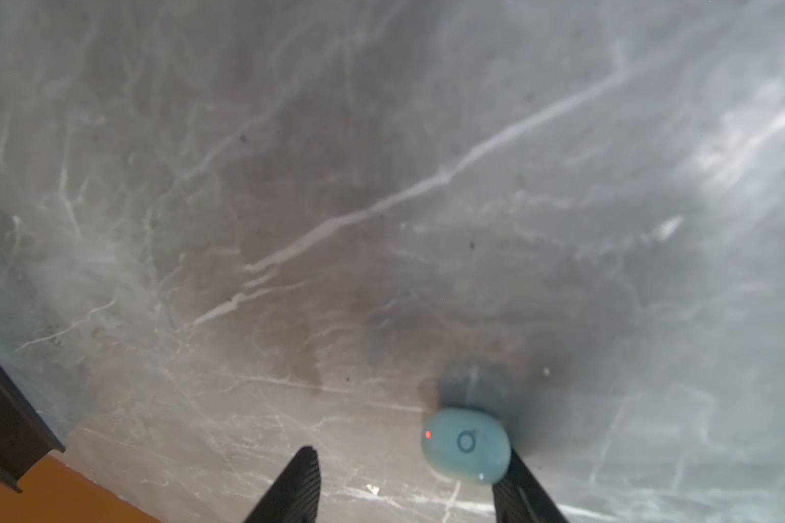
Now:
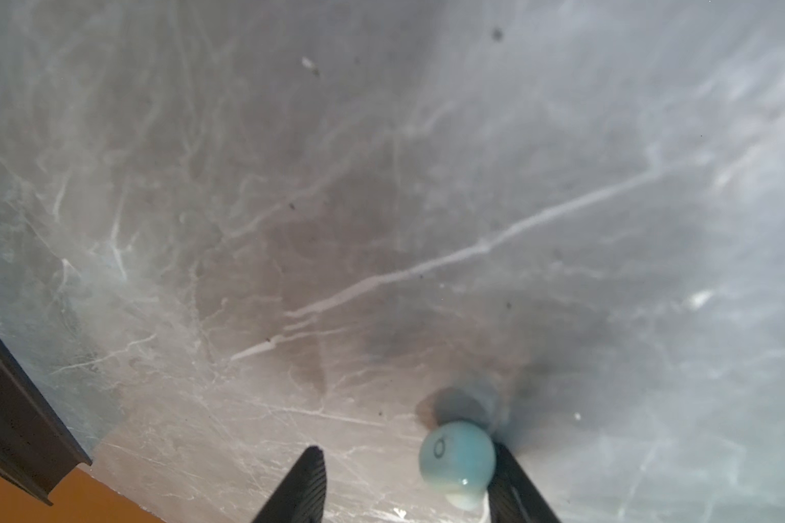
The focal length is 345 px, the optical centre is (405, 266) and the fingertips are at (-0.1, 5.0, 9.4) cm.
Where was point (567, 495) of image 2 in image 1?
[538, 461]
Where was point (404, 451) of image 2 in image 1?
[374, 420]
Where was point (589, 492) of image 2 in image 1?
[560, 457]
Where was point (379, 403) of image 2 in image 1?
[346, 368]
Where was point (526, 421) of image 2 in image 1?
[496, 379]
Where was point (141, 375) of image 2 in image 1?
[105, 347]
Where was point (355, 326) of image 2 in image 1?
[316, 278]
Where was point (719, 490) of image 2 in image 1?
[689, 448]
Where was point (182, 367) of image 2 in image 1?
[145, 336]
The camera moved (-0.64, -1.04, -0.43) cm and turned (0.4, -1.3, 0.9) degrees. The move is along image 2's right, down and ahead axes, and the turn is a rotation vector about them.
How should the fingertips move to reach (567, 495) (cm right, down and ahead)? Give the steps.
Match in image 1: (538, 461)
Lens distortion: small
Without the rotation = (538, 461) rotated by (-0.4, 1.3, -0.9) degrees = (551, 464)
Disparity in y = 464 - 495 = -31 px
Pixels from centre = 464 - 266 = 198 px
Depth = (focal length * move down - pixels from centre * move ahead) / disparity = (345 * (-1.04) - 198 * (-0.43)) / (-31) = (-358.8 - (-85.14)) / (-31) = -273.66 / (-31) = 8.8 cm
Right of the camera: about 4.2 cm
Down from the camera: about 5.5 cm
From the fingertips = (right, down, depth) - fingertips = (4.2, 5.5, 8.8) - (-0.1, 5.0, 9.4) = (4.3, 0.5, -0.6) cm
Between the fingers? maybe
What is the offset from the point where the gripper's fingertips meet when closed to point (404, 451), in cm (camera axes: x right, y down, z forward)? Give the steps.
Match in image 1: (374, 420)
Lens distortion: small
Without the rotation = (374, 420) rotated by (-0.4, 1.3, -0.9) degrees = (384, 423)
Disparity in y = 423 - 451 = -28 px
Pixels from centre = 423 - 266 = 157 px
Depth = (focal length * move down - pixels from centre * move ahead) / disparity = (345 * (-1.04) - 157 * (-0.43)) / (-28) = (-358.8 - (-67.51)) / (-28) = -291.29 / (-28) = 10.4 cm
Right of the camera: about 0.0 cm
Down from the camera: about 5.2 cm
From the fingertips = (right, down, depth) - fingertips = (0.0, 5.2, 10.4) - (-0.1, 5.0, 9.4) = (0.1, 0.2, 1.0) cm
Between the fingers? maybe
